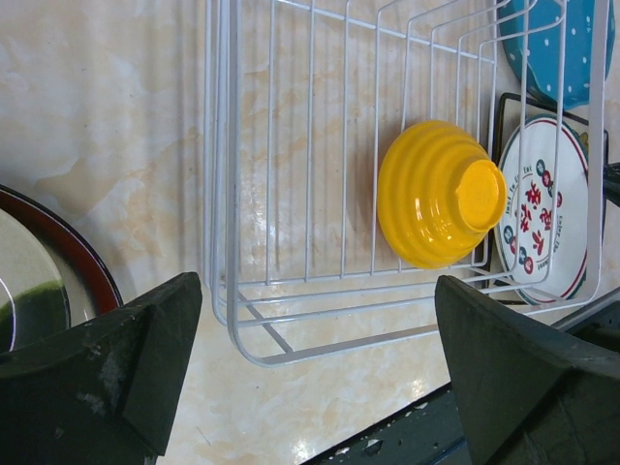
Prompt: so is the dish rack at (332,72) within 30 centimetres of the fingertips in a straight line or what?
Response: Yep

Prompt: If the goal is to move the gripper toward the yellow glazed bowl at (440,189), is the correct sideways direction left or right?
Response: Right

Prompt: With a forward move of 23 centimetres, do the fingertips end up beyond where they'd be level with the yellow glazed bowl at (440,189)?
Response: Yep

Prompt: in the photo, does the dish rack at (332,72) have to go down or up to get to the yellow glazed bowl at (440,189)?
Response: Down

